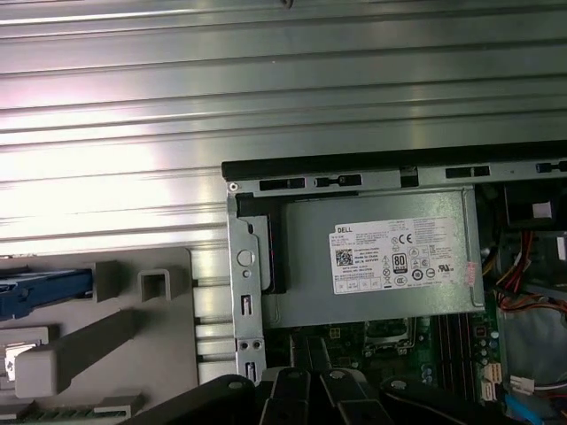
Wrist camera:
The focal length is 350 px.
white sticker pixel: x=399, y=255
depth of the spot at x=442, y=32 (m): 0.39
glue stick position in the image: No glue stick in view.
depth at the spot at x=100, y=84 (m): 0.38
